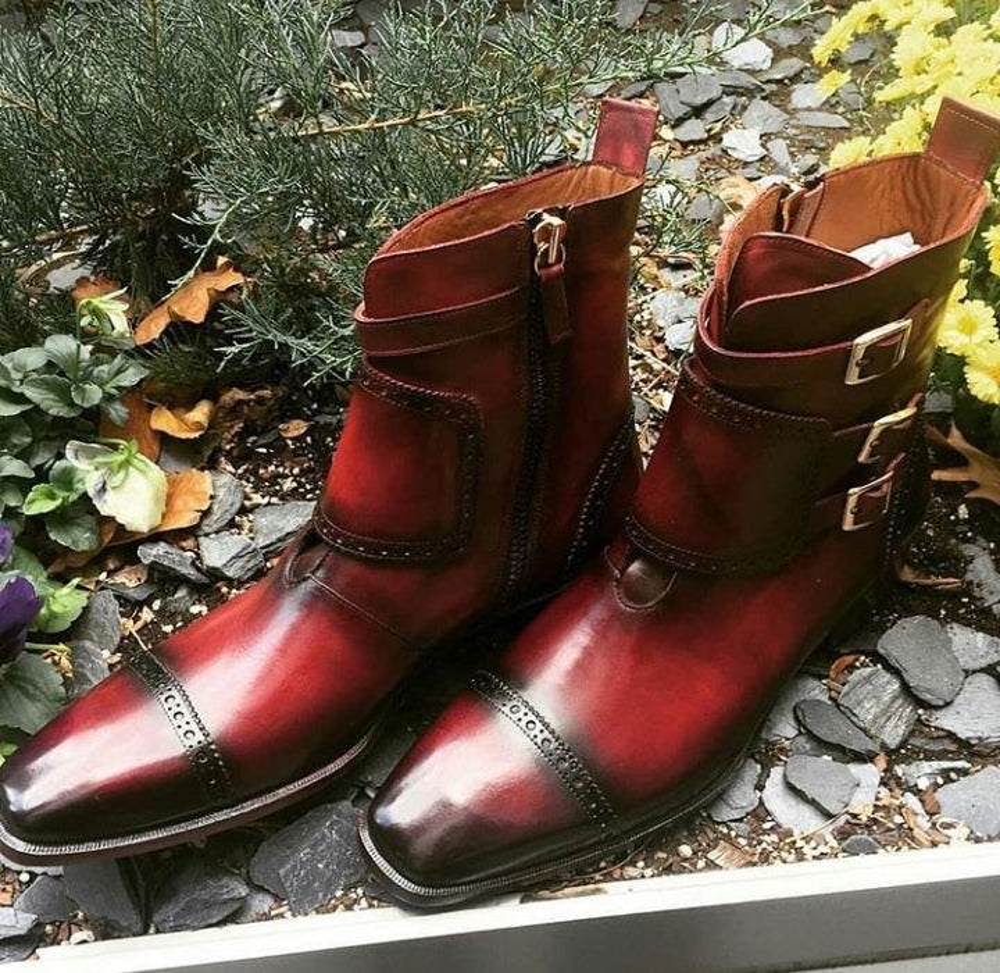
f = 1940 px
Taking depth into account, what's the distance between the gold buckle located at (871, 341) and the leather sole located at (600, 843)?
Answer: About 187 mm apart.
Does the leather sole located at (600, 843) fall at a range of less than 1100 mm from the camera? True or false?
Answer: True.
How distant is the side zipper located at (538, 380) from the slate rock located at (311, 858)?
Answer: My estimate is 180 mm.
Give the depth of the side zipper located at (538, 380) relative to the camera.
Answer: The camera is 644 mm from the side zipper located at (538, 380).
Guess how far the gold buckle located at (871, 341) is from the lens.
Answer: Maybe 606 mm.
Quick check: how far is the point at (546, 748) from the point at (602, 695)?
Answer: Best guess: 27 mm.
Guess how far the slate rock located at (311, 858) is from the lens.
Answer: Somewhere near 660 mm.
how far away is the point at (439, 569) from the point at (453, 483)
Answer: I'd say 36 mm.
